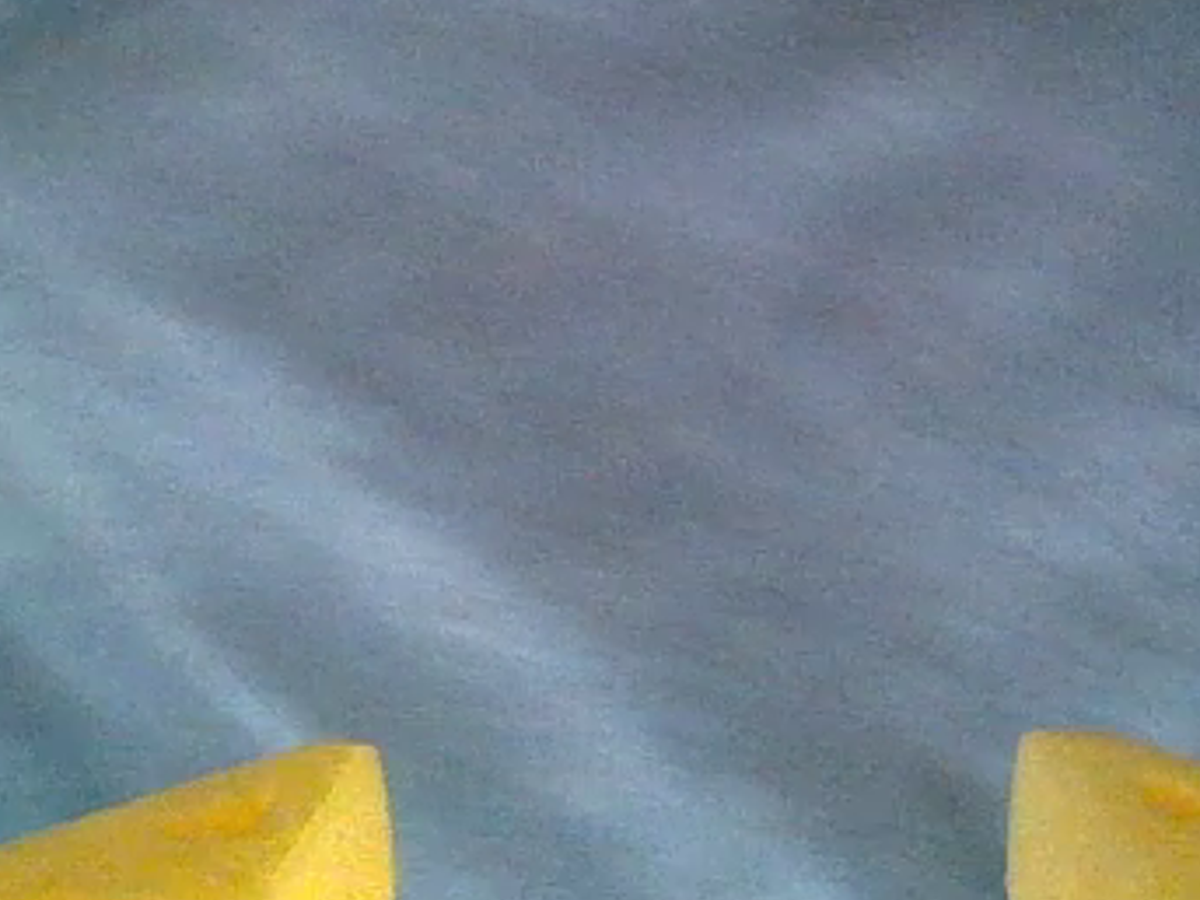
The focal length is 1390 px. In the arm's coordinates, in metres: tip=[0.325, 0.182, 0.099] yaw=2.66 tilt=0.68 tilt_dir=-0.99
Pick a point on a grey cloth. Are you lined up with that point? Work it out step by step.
Grey cloth: pixel (662, 239)
Spot straight below the gripper: (1118, 492)
Offset right in the picture ≈ -0.064 m
Offset up in the picture ≈ 0.027 m
Picture right, in the arm's axes = (cos(yaw), sin(yaw)) = (cos(2.66), sin(2.66)) = (-0.886, 0.463)
Picture up, in the arm's axes = (-sin(yaw), cos(yaw)) = (-0.463, -0.886)
Move = offset right × picture right + offset up × picture up = -0.064 × (-0.886, 0.463) + 0.027 × (-0.463, -0.886) = (0.044, -0.054) m
Target = tip + move = (0.325, 0.182) + (0.044, -0.054) = (0.369, 0.128) m
Distance to move = √(0.044² + (-0.054)²) = 0.070 m
Lined up (within 0.02 m)? 0.070 ≥ 0.02, so no
